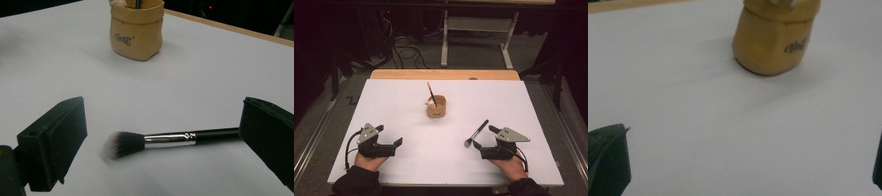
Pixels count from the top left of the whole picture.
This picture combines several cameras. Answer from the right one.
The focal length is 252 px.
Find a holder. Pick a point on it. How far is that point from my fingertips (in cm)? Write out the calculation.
Where the fingertips would meet: pixel (748, 137), depth ~ 11.4 cm
Holder: pixel (777, 36), depth ~ 23.7 cm
Ahead = object depth - fingertip depth = 23.7 - 11.4 = 12.3 cm
Right of the fingertips ~ 3.7 cm
Down from the fingertips ~ -8.7 cm
Total distance = sqrt(ahead**2 + right**2 + down**2) = sqrt(12.3**2 + 3.7**2 + (-8.7)**2) = 15.5 cm
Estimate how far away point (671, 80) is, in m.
0.251
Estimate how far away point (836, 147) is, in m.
0.205
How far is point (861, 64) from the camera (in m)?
0.309
